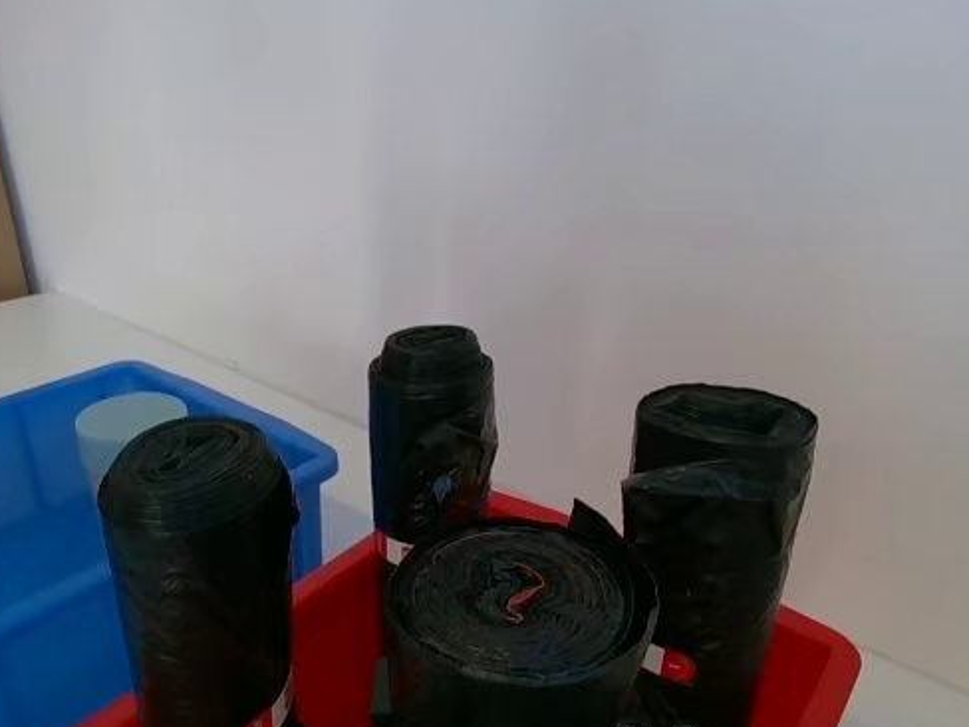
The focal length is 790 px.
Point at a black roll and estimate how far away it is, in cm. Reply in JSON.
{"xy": [197, 511], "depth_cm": 16.3}
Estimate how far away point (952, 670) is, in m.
0.343
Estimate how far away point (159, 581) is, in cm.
16.7
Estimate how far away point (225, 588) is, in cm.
17.1
